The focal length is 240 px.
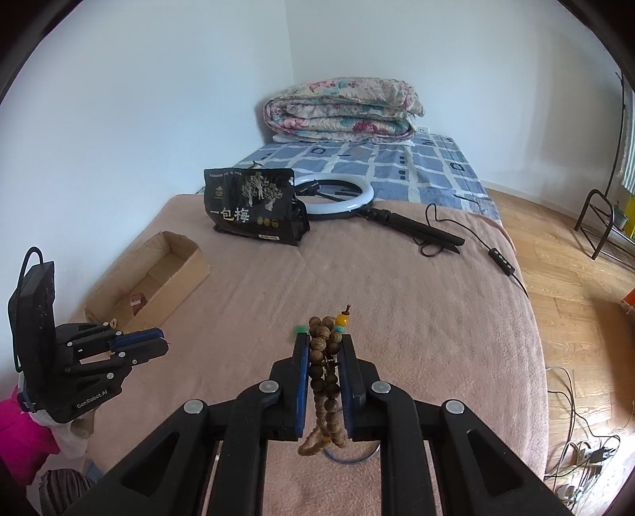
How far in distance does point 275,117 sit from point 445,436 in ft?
4.196

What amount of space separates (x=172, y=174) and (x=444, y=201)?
33.92 inches

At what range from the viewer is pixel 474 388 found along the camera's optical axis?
247 millimetres

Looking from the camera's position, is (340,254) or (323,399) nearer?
(323,399)

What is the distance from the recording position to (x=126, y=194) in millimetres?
523

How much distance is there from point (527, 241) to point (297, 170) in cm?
120.4

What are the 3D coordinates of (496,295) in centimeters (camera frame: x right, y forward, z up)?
(31.0, 34.4, -3.5)

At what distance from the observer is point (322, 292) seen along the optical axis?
0.387 metres

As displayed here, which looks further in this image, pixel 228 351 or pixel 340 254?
pixel 340 254

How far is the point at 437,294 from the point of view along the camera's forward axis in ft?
1.191

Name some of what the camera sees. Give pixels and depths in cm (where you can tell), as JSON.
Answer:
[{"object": "ring light", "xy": [337, 195]}, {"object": "folded quilt", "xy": [341, 111], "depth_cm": 93.6}, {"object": "long brown wooden bead necklace", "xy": [326, 369]}]

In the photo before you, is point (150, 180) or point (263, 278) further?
point (150, 180)

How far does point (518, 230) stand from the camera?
3.311 ft

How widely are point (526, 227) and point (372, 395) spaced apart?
1.561 meters

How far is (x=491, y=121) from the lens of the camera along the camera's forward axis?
1.013 m

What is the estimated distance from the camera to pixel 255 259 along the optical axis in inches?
18.07

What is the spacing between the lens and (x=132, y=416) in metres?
0.241

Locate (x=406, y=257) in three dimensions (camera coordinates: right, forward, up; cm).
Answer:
(16.3, 43.1, 3.4)
